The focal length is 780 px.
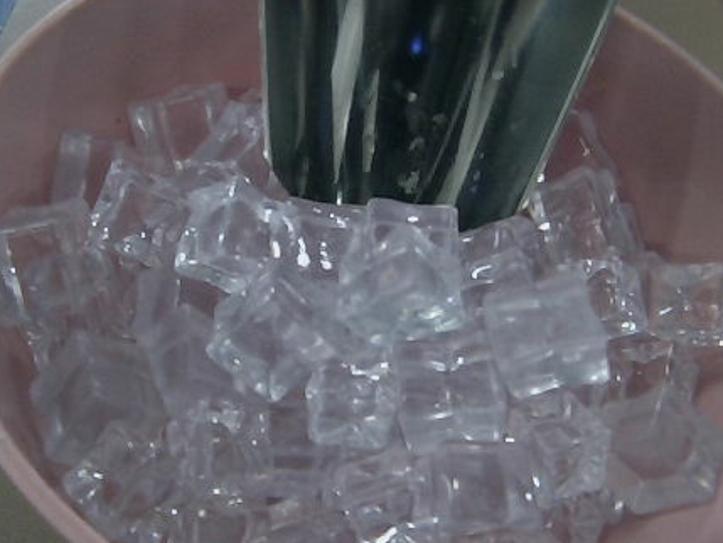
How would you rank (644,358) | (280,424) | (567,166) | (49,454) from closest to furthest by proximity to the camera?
1. (49,454)
2. (280,424)
3. (644,358)
4. (567,166)

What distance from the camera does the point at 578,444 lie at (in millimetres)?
191

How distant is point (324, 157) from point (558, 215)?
0.067m

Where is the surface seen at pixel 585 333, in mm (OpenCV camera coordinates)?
(54, 15, 195)

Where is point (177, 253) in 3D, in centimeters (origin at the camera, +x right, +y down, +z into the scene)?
(-4.6, -0.4, 19.3)

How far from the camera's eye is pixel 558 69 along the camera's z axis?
7.97 inches

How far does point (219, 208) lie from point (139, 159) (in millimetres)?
32

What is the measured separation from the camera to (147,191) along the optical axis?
0.655 ft

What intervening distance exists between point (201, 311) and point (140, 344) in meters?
0.017

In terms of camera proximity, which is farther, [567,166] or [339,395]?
[567,166]

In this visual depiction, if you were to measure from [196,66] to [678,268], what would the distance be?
0.477 feet

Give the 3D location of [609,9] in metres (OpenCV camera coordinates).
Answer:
(0.060, -0.064, 0.198)

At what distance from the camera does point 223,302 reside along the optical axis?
0.188 m

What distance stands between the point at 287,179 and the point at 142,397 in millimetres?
79

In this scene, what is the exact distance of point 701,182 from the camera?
22.4 cm

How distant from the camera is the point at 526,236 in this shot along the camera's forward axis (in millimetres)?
217

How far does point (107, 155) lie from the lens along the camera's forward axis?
20.6cm

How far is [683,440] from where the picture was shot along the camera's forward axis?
0.616 ft

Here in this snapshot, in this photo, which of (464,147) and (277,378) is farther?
(464,147)

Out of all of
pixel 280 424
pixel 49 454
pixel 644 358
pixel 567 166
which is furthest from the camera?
pixel 567 166

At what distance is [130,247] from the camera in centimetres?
19.3
